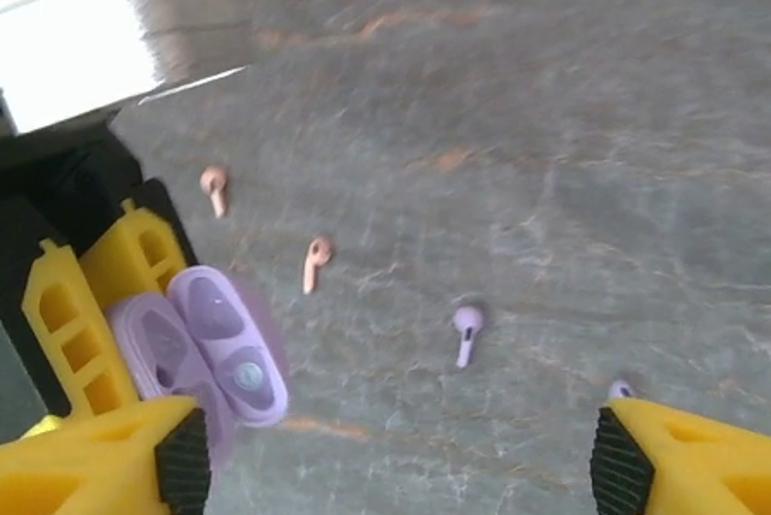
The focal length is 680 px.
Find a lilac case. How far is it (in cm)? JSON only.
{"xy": [233, 331], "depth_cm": 17.7}
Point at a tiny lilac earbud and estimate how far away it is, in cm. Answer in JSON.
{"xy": [467, 319], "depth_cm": 37.3}
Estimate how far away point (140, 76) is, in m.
0.123
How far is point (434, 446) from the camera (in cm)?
36.5
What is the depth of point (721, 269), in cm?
35.6
